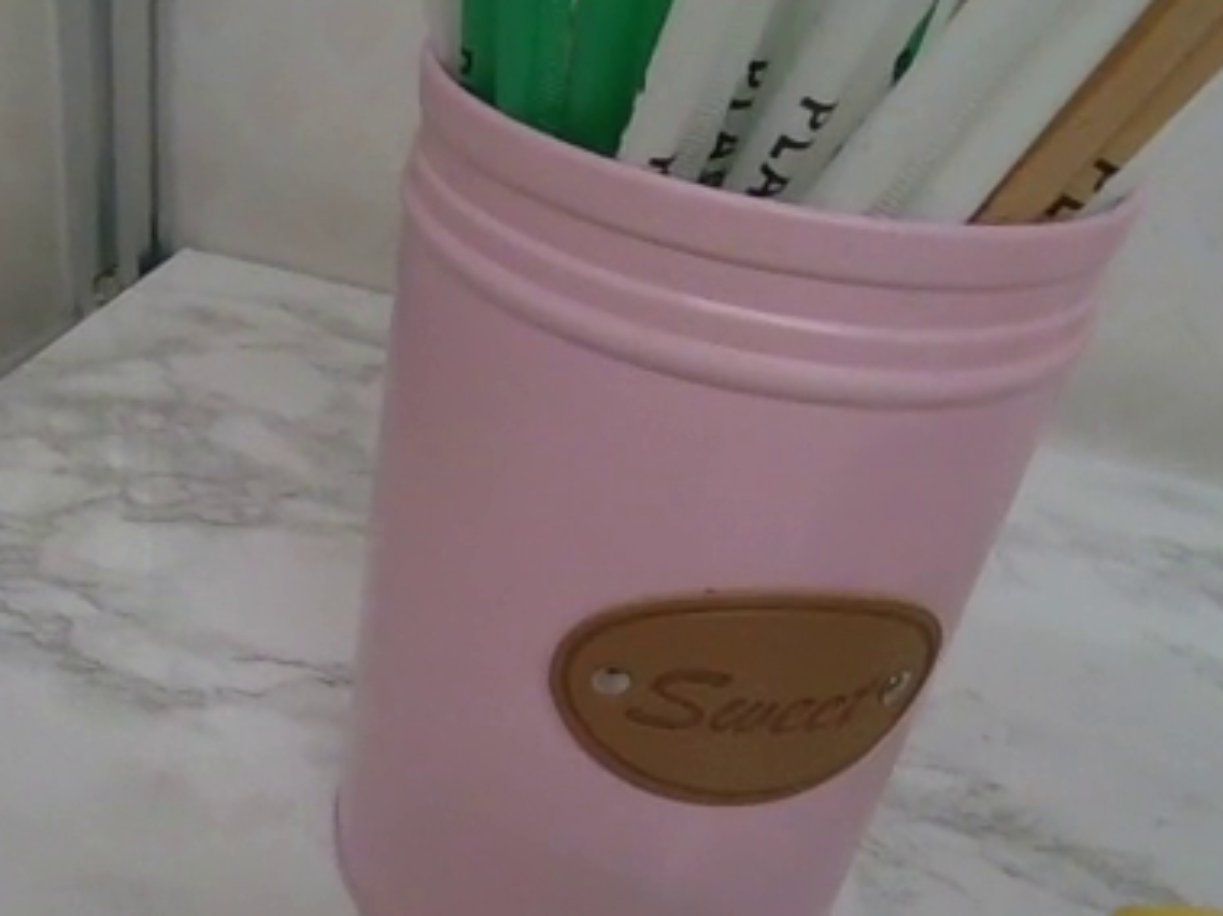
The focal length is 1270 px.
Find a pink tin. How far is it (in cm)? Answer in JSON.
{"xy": [708, 440], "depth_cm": 15.8}
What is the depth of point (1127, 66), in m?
0.13
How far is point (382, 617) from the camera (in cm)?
21.3
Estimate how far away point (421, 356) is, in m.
0.18
